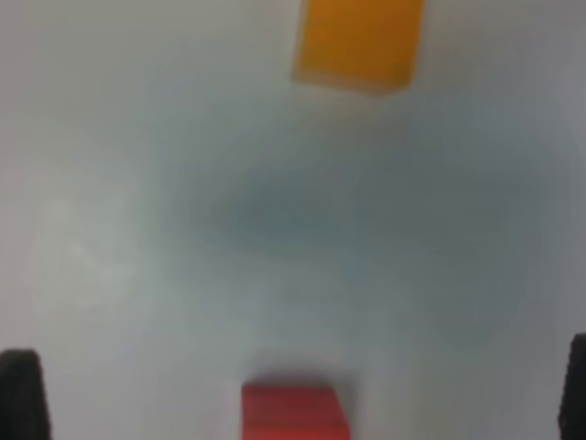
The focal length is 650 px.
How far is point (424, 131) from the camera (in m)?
0.27
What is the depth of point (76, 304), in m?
0.26
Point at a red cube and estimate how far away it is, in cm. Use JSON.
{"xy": [294, 428], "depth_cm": 23.5}
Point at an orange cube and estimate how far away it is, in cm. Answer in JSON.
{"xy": [363, 22], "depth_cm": 22.3}
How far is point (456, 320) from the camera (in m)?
0.27
